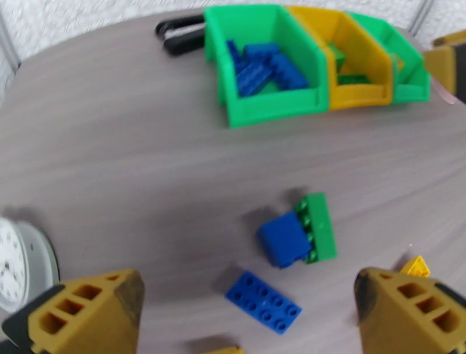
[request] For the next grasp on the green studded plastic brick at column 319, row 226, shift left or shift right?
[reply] Right, judging by the image.
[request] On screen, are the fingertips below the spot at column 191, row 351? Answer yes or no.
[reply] No.
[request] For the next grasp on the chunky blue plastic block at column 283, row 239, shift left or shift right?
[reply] Right, judging by the image.
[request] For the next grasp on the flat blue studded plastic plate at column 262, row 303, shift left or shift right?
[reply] Right, judging by the image.
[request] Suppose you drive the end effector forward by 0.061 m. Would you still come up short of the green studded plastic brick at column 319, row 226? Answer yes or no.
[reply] Yes
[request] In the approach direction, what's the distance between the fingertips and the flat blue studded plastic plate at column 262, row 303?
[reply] Something like 5.2 cm.
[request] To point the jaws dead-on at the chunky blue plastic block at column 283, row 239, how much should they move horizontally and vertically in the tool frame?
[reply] Aligning the claw with the chunky blue plastic block at column 283, row 239 in the gripper frame takes 3.2 cm right and 6.0 cm down.
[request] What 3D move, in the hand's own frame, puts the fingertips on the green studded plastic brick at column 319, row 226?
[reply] The TCP reaches the green studded plastic brick at column 319, row 226 after a tool-frame translation of 6.6 cm right, 5.6 cm down and 10.2 cm forward.
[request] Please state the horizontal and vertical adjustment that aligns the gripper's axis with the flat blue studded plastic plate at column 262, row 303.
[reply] It's 1.4 cm right and 10.1 cm down in the gripper's frame.
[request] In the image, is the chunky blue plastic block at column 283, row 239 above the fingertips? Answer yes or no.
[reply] Yes.
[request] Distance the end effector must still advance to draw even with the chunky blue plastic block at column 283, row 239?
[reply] Roughly 9.1 cm.
